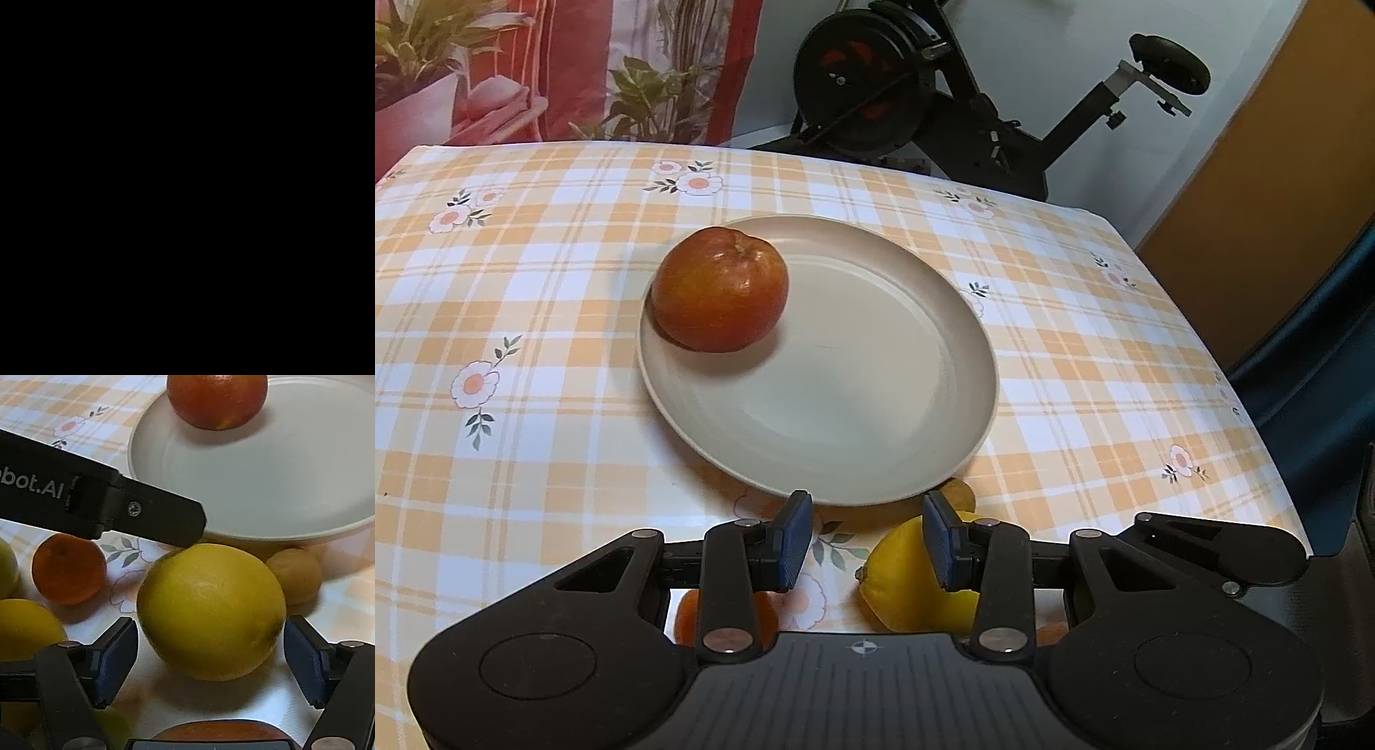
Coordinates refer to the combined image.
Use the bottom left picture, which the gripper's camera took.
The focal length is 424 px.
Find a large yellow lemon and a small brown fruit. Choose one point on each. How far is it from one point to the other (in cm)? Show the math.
Large yellow lemon: pixel (211, 611), depth ≈ 12.5 cm
Small brown fruit: pixel (295, 574), depth ≈ 18.0 cm
Offset in the image plane ≈ 3.7 cm
Depth offset = 18.0 − 12.5 = 5.5 cm
Straight-line distance = √(offset in the image plane² + depth offset²) = √(3.7² + 5.5²) = 6.6 cm
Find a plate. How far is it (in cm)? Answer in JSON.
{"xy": [343, 453], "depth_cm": 25.1}
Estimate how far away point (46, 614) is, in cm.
17.1
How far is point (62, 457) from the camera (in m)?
0.092
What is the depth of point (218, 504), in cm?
24.6
